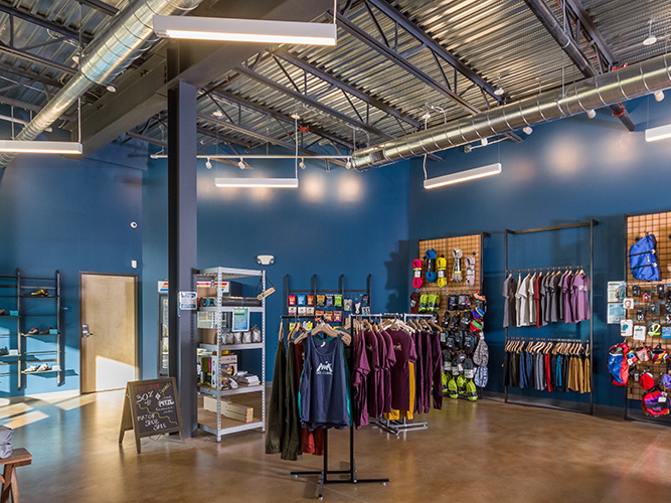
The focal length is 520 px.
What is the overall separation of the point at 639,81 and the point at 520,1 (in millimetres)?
1696

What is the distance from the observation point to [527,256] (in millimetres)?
9027

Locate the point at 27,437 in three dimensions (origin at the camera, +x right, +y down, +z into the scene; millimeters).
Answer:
(-3726, 2244, 6201)

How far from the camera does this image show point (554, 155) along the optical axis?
877 centimetres

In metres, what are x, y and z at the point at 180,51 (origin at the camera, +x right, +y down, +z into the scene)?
(-1.86, -2.39, 6.20)

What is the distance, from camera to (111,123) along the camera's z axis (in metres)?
7.77

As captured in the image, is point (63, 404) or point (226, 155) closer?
point (63, 404)

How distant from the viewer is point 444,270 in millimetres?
9699

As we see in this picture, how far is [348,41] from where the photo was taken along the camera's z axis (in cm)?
665

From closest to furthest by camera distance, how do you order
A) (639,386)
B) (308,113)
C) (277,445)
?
(277,445) → (639,386) → (308,113)

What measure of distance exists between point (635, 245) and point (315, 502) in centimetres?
595

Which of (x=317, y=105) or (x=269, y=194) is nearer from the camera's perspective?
(x=317, y=105)

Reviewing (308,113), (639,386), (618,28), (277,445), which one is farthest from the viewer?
(308,113)

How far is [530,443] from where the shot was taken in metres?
6.11

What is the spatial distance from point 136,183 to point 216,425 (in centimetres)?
612

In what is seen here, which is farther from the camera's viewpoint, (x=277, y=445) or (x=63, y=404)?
(x=63, y=404)

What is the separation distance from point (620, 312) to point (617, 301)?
17 cm

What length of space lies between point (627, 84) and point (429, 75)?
7.90 feet

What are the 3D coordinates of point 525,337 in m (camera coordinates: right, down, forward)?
(3.17, 1.44, 8.82)

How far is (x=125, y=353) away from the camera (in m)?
10.1

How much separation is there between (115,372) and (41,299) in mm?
1936

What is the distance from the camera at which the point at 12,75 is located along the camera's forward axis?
775cm

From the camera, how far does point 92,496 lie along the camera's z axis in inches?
167
